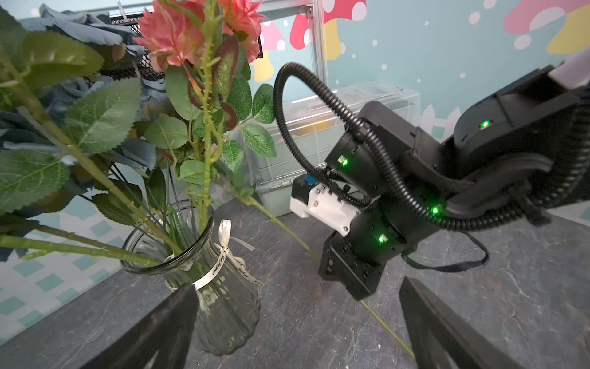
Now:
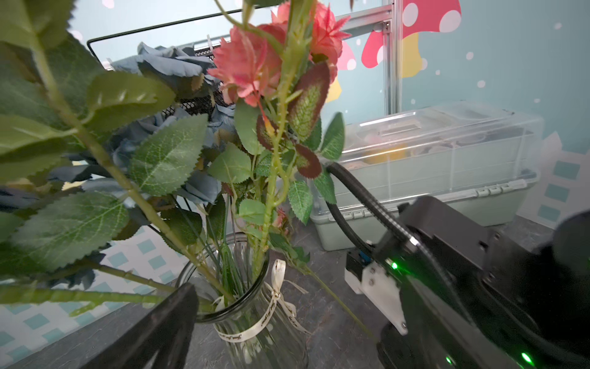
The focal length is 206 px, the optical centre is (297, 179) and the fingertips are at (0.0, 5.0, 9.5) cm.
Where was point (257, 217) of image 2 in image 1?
[198, 177]
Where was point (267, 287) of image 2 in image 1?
[215, 246]
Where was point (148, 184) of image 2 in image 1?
[86, 141]
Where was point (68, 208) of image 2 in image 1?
[2, 162]
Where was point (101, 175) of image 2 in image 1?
[23, 141]
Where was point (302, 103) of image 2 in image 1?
[222, 68]
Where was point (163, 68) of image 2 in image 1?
[78, 34]
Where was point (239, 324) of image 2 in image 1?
[191, 275]
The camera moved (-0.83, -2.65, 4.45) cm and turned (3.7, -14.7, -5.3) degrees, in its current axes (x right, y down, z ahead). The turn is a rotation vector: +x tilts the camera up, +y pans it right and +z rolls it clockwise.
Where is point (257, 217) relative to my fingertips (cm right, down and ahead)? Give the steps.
In image 1: (198, 177)
Lens distortion: small, but non-square pixels can throw off triangulation
Estimated depth ≈ 18.1 cm
Right of the camera = (x - centre x) * depth / focal length = (257 - 297) * 18.1 / 206 = -3.5 cm
Down from the camera = (y - centre y) * depth / focal length = (217 - 179) * 18.1 / 206 = 3.3 cm
Offset = (right, down, depth) - fingertips = (-3.5, 3.3, 18.1) - (0.0, 5.0, 9.5) = (-3.5, -1.7, 8.6) cm
Between the fingers? no
